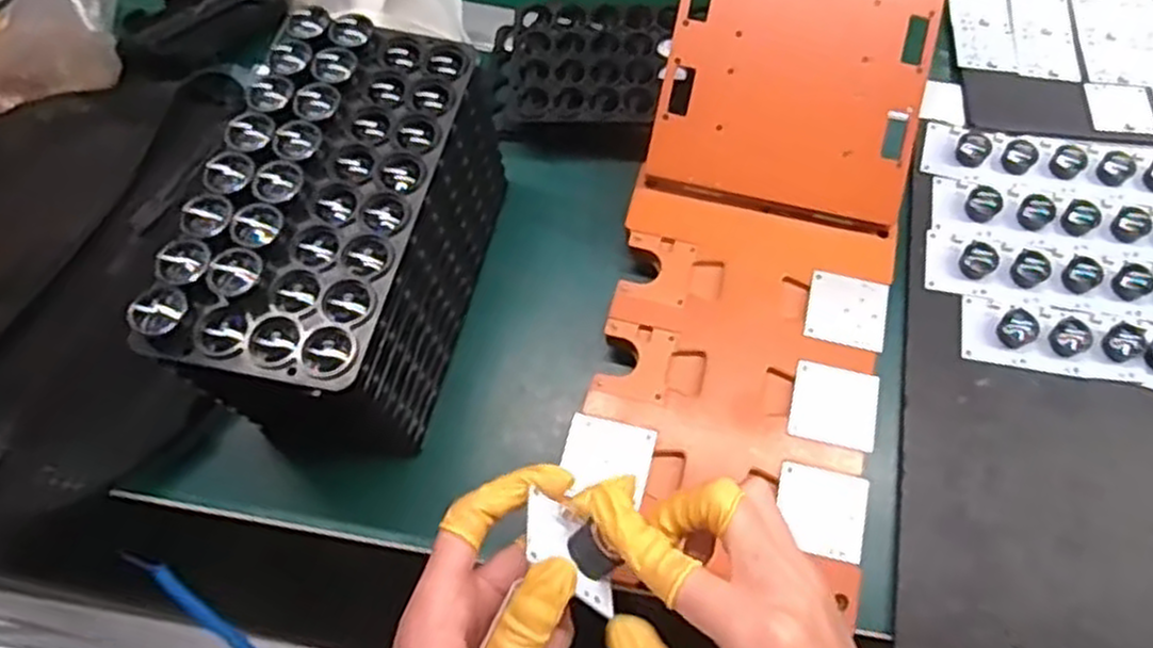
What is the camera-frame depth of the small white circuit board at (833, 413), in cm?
46.0
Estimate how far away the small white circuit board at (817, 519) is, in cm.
43.3
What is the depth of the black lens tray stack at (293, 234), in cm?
43.9
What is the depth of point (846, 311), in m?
0.48
